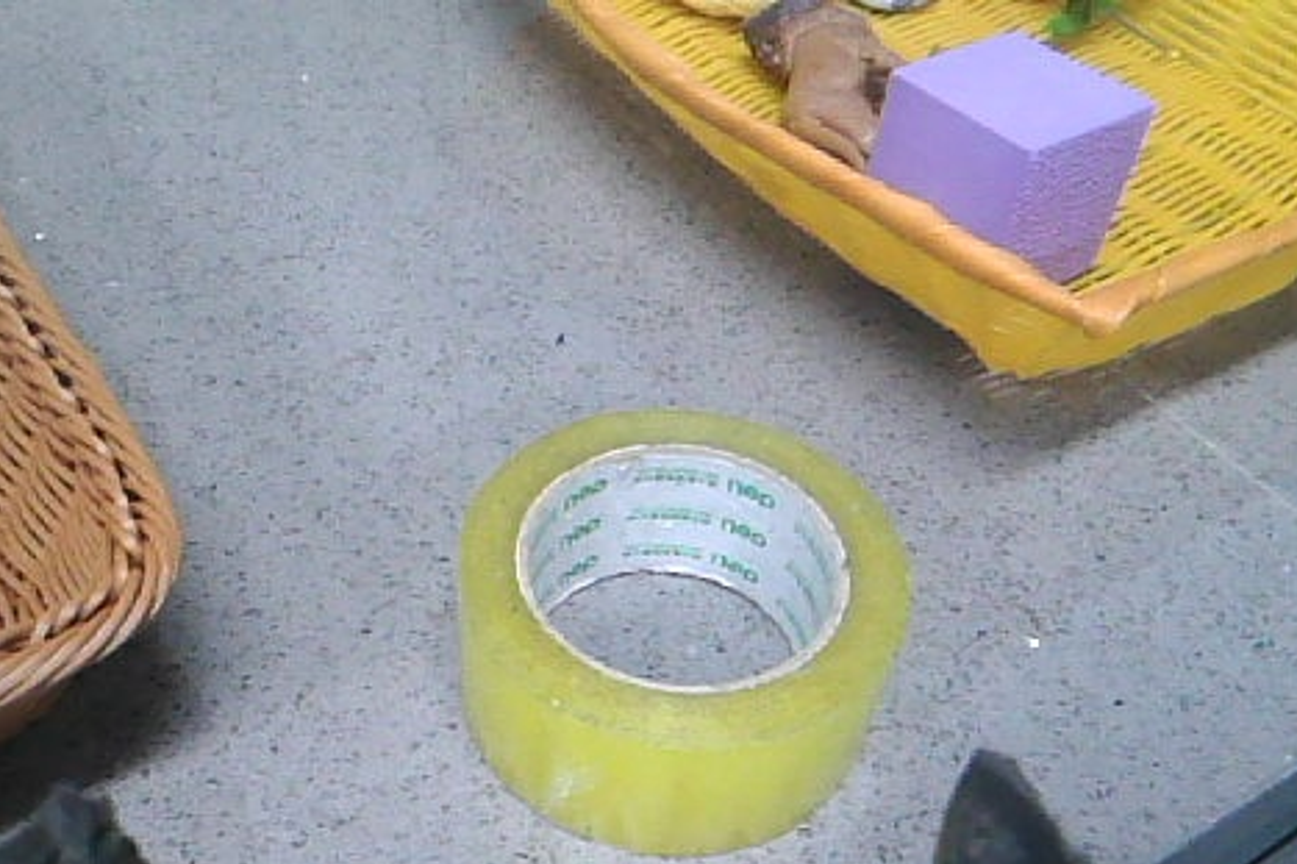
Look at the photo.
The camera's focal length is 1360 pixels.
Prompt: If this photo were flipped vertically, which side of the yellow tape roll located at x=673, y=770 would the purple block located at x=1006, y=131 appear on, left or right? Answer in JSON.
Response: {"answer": "right"}

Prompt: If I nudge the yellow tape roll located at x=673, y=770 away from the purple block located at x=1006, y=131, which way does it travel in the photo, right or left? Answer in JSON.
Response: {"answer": "left"}

